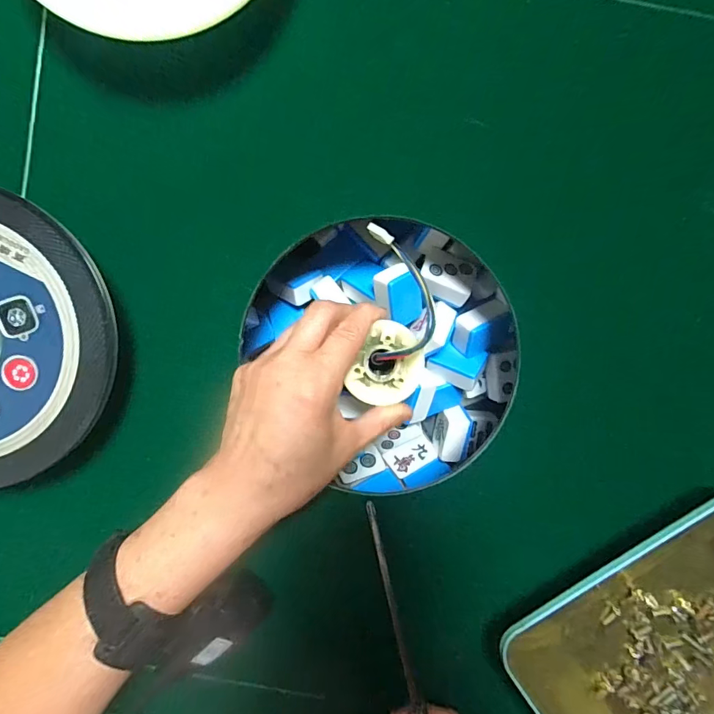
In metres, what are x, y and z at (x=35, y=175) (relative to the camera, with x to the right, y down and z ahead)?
(-0.224, -0.126, 0.297)

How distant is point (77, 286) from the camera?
263 millimetres

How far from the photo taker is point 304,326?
0.26m

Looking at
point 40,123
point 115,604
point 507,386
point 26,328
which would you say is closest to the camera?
point 115,604

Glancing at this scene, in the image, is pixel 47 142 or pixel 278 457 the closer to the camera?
pixel 278 457

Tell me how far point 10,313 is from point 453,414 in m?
0.34

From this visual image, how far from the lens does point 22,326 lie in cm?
26.5

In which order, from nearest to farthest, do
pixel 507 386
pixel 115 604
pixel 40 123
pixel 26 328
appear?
pixel 115 604 → pixel 26 328 → pixel 40 123 → pixel 507 386

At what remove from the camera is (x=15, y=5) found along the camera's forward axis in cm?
28.3

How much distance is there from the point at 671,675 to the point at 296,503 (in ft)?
1.05

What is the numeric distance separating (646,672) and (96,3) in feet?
1.93

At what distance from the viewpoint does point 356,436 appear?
0.27m

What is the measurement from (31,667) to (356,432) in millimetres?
210

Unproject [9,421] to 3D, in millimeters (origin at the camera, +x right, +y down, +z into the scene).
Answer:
(-221, 41, 271)

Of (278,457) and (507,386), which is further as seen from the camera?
(507,386)

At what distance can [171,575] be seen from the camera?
0.765 feet

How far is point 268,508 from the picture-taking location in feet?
0.81

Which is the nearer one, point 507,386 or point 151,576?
point 151,576

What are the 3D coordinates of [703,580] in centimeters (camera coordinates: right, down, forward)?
(25.7, 16.6, 31.7)

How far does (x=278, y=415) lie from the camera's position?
24.2 centimetres

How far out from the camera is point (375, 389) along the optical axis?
0.955 ft

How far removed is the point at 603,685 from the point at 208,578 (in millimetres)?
304

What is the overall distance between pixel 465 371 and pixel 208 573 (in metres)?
0.24
